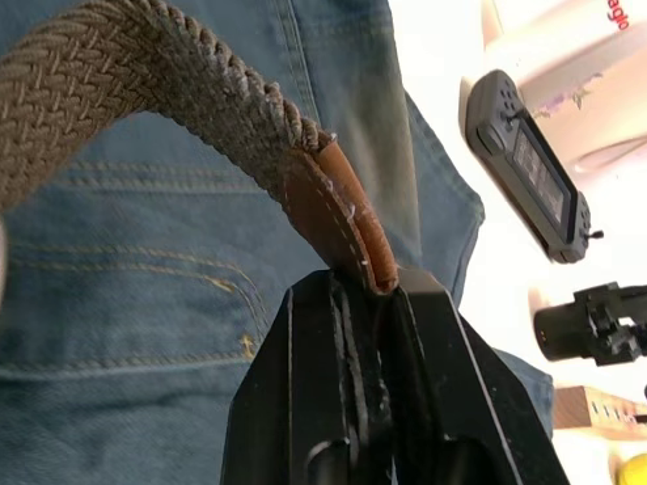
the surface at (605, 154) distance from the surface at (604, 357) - 25.3 cm
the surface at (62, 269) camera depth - 15.9 cm
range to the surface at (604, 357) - 45.3 cm
